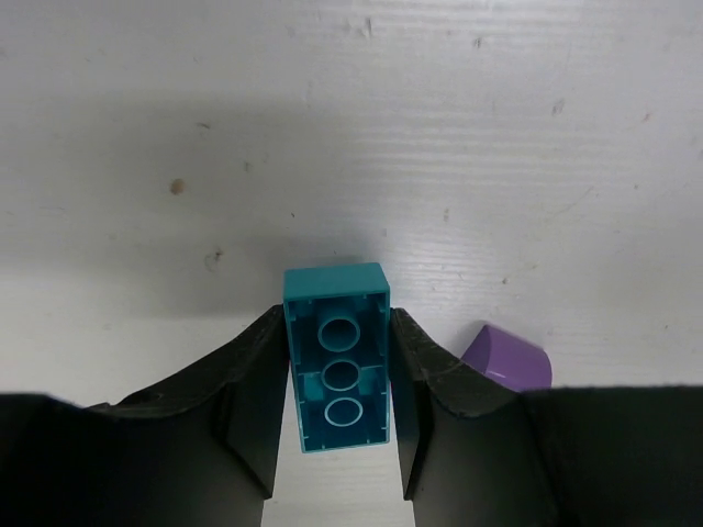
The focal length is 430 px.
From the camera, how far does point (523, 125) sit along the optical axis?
0.144m

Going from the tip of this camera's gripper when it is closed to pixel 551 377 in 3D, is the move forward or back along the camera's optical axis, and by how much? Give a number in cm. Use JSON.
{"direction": "forward", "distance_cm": 2.4}

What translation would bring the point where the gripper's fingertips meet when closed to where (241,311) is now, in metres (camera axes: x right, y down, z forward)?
(-0.037, 0.000, 0.014)

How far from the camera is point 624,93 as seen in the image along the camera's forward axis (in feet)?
0.467

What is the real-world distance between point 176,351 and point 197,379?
0.305 ft

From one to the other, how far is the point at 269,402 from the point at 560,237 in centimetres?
12.2

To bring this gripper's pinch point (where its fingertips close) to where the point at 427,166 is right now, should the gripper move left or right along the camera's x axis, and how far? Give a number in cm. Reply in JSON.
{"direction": "right", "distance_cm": 3.1}

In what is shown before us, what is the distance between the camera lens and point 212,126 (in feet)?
0.448

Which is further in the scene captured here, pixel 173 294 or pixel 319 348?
pixel 173 294

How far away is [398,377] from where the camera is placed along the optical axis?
0.111m

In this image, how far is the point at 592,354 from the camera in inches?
7.29

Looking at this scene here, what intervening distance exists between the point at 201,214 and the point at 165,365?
0.215 ft

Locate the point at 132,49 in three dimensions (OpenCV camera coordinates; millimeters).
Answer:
(-66, -65, 126)

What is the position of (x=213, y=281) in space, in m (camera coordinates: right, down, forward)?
(-0.052, 0.004, 0.158)

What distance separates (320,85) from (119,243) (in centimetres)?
8.8

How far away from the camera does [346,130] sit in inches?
5.52

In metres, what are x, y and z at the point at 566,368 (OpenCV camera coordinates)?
(0.093, 0.043, 0.187)

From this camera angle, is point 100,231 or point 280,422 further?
point 100,231

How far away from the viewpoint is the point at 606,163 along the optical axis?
151 millimetres

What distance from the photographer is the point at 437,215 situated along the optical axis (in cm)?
15.4

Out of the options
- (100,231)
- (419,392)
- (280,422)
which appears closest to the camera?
(419,392)

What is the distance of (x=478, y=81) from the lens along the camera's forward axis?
13.7 cm

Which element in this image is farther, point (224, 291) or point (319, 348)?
point (224, 291)

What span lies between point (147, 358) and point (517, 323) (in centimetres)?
14.9

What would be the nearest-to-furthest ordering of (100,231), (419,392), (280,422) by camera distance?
(419,392), (280,422), (100,231)

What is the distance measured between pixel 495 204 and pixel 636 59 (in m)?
0.063

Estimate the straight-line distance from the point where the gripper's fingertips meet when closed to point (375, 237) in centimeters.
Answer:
3.1
